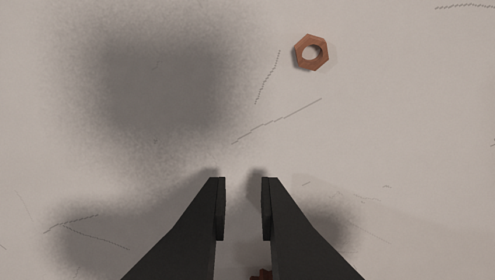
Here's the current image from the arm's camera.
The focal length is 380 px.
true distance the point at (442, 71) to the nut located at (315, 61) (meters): 0.04
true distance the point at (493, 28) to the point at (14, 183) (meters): 0.18
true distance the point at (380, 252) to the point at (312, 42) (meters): 0.10
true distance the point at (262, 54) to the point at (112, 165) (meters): 0.07
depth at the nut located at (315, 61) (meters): 0.12
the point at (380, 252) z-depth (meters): 0.17
